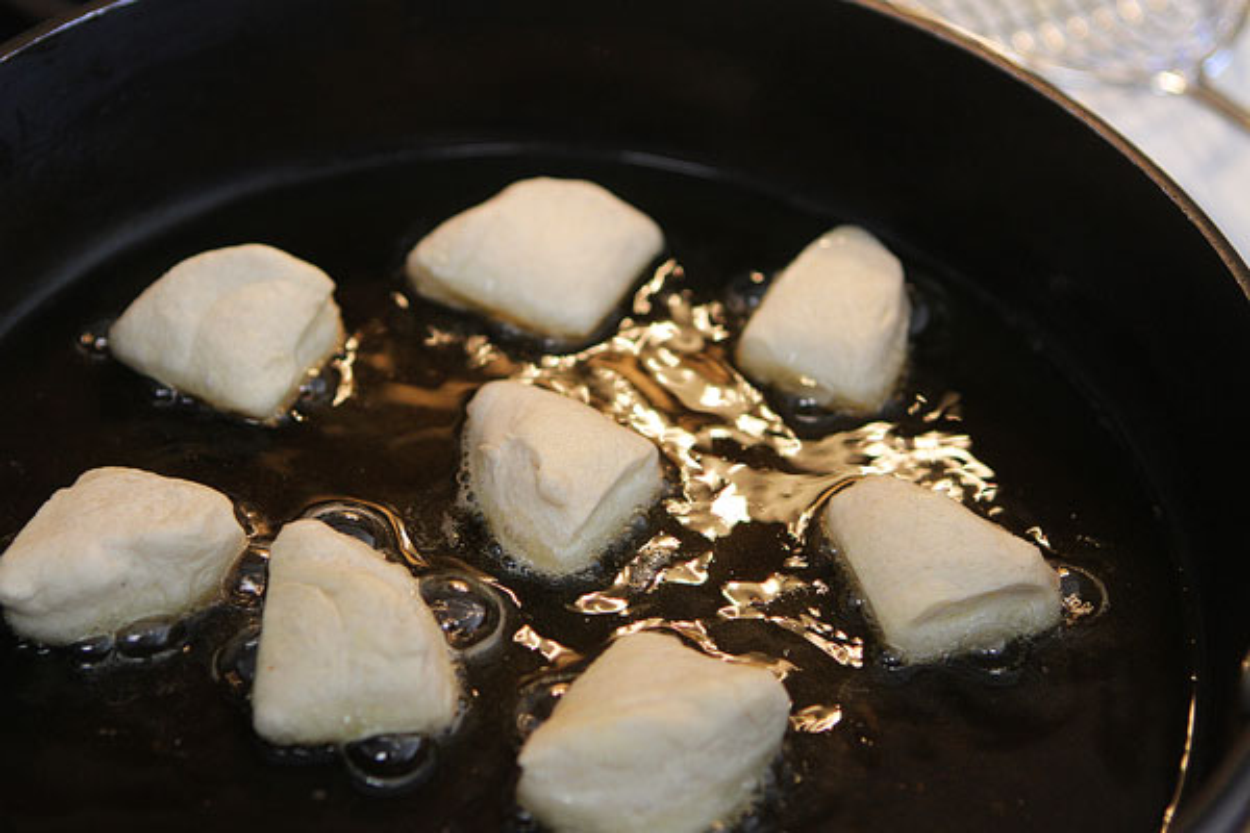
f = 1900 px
Comparing the foamy oil bubble located at (367, 525) with the pale white dough located at (538, 257) by longest dimension, the larger is the pale white dough.
The camera is separated from the pale white dough located at (538, 257) by 38 centimeters.
